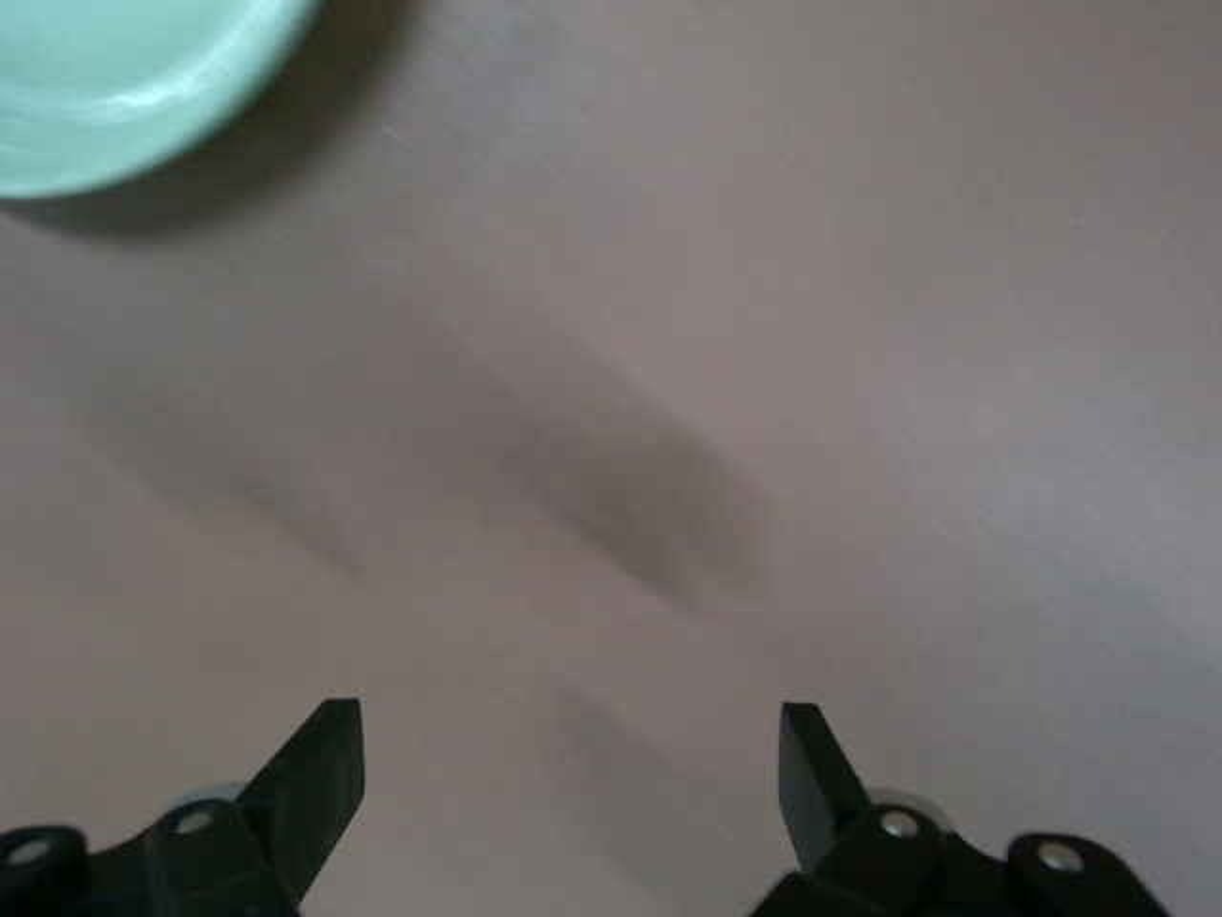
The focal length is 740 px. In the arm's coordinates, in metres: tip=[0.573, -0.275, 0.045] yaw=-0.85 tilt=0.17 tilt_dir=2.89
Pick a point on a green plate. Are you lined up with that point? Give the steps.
Green plate: at (111, 85)
Going straight down, the gripper lands at: (606, 649)
Gap right in the image ≈ -0.126 m
Gap up in the image ≈ 0.158 m
Image right, in the arm's axes = (cos(yaw), sin(yaw)) = (cos(-0.85), sin(-0.85)) = (0.660, -0.751)
Image up, in the arm's axes = (-sin(yaw), cos(yaw)) = (0.751, 0.660)
Move = gap right × image right + gap up × image up = -0.126 × (0.660, -0.751) + 0.158 × (0.751, 0.660) = (0.035, 0.199) m
New position = tip + move = (0.573, -0.275) + (0.035, 0.199) = (0.608, -0.076) m
Distance to move = √(0.035² + 0.199²) = 0.202 m
Lined up (within 0.02 m)? 0.202 ≥ 0.02, so no
